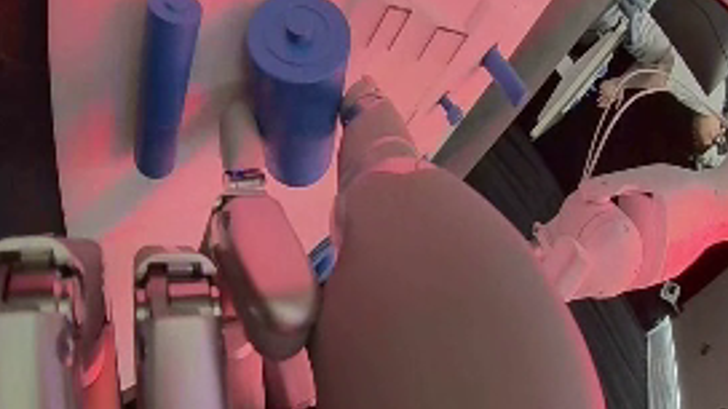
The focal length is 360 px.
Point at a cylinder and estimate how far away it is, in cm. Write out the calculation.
Position in the image: (295, 44)
Opposite edges: (250, 89), (341, 89)
Size in pixels = 341 − 250 = 91 px
Physical size ≈ 2.8 cm
Depth = focal length × physical size / size in pixels = 360 × 2.8 / 91 = 11.1 cm
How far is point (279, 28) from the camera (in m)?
0.104
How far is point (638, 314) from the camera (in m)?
2.125
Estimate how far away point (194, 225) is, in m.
0.178
